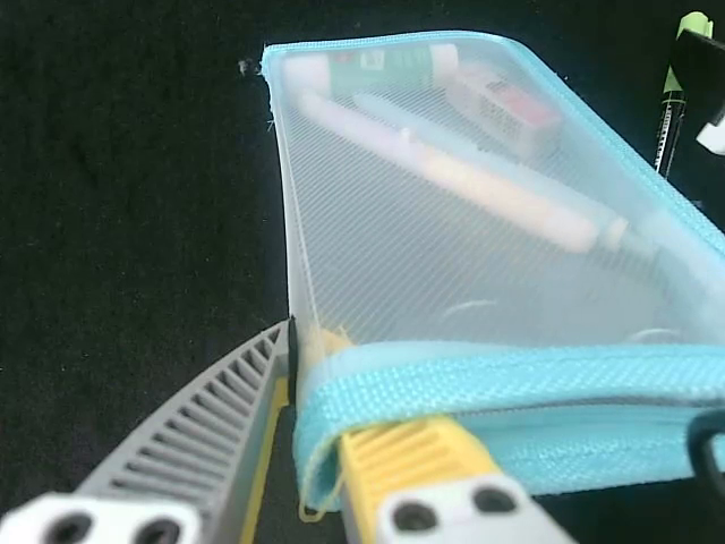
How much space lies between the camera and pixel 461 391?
10.3 cm

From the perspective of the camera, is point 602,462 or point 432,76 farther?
point 432,76

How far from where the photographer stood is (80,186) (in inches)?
10.92

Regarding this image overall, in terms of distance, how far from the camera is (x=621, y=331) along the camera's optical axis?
0.179 m

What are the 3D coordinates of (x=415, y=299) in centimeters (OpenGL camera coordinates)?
(2.3, -1.2, -18.0)

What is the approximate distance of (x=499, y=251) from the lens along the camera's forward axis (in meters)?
0.202

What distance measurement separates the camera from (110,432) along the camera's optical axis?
271mm

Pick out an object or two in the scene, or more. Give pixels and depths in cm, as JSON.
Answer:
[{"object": "small block", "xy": [503, 104], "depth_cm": 24.5}, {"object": "green-labelled tube", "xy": [374, 65], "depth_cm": 26.4}, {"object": "pouch", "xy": [453, 248], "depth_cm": 20.1}, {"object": "long white marker", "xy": [499, 188], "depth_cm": 22.2}]

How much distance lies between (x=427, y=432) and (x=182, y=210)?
0.703 feet

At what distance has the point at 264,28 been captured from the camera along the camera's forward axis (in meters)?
0.277

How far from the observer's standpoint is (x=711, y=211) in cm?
26.9

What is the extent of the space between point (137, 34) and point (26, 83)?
0.067 meters

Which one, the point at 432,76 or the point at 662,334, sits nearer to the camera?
the point at 662,334

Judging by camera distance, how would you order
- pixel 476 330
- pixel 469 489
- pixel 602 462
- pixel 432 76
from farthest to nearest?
pixel 432 76 > pixel 476 330 > pixel 602 462 > pixel 469 489

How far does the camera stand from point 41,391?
0.273 metres

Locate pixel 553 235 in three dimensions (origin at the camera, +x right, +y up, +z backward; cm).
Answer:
(8.1, 1.2, -20.7)

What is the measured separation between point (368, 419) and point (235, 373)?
35 mm

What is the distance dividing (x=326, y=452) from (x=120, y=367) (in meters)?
0.207
